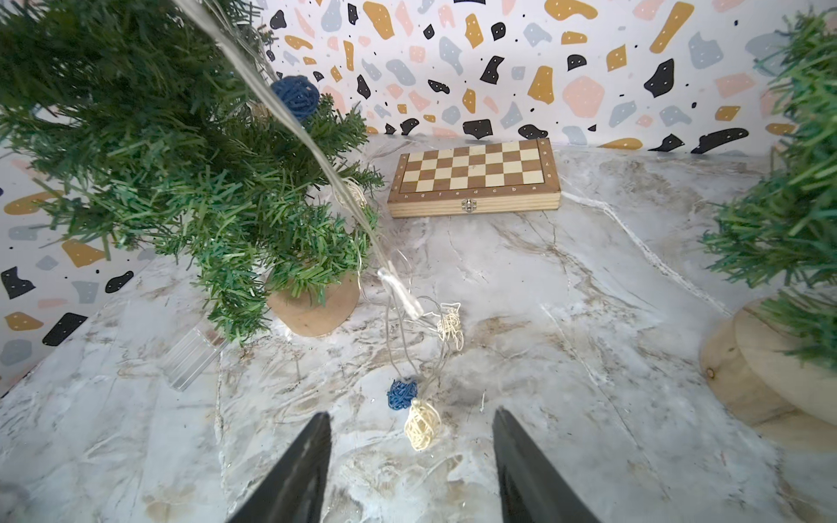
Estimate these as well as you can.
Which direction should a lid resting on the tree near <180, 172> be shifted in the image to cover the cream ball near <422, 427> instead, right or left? right
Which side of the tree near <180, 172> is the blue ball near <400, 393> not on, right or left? left
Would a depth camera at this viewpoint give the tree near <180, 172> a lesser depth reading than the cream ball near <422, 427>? yes
